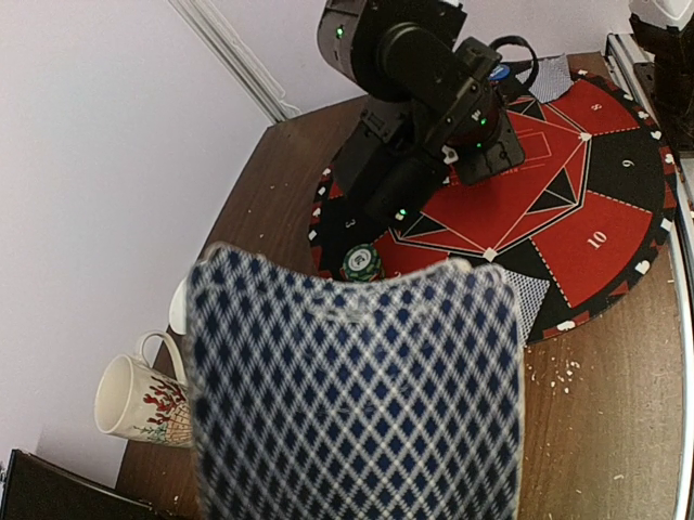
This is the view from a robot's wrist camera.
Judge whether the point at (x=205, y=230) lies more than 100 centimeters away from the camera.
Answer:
no
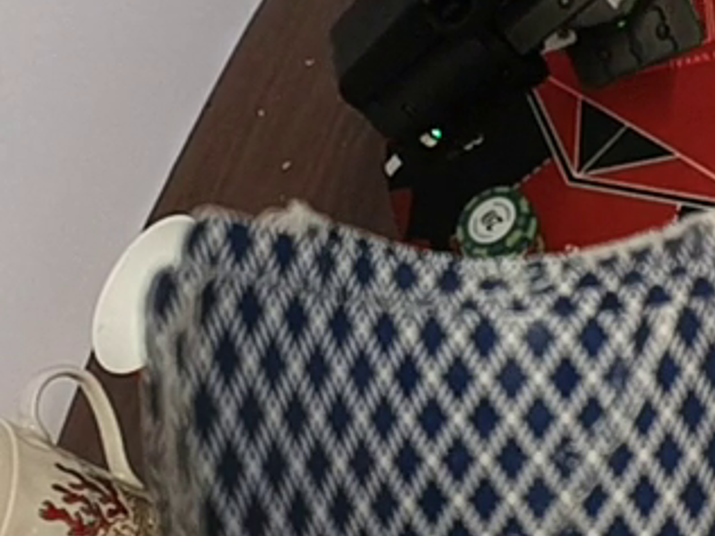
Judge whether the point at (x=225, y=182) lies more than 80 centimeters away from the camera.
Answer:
no
